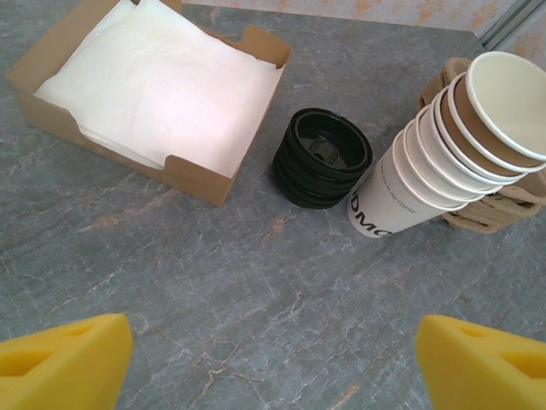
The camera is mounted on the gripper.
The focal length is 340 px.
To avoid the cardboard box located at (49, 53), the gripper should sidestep right.
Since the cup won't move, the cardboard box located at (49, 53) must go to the right in the image to meet it.
